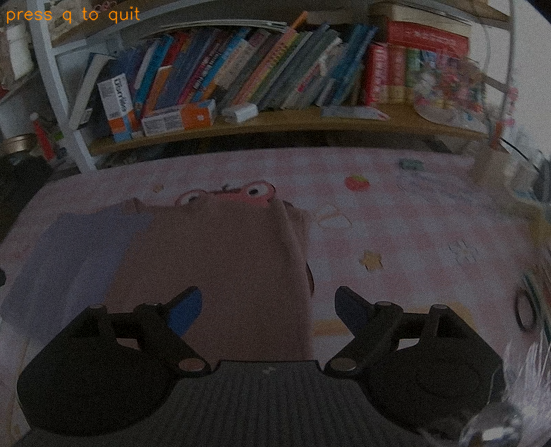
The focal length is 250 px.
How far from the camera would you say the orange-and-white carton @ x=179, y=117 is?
44.0 centimetres.
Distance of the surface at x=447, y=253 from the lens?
24.2 centimetres.
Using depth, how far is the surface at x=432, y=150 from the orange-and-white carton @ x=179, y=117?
60.4 centimetres.
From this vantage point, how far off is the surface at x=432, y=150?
54.2 centimetres.
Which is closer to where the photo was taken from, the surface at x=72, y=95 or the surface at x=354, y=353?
The surface at x=354, y=353.
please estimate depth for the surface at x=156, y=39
37.3 centimetres.
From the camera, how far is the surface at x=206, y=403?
4.3 centimetres.
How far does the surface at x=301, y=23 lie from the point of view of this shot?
37.1 centimetres.
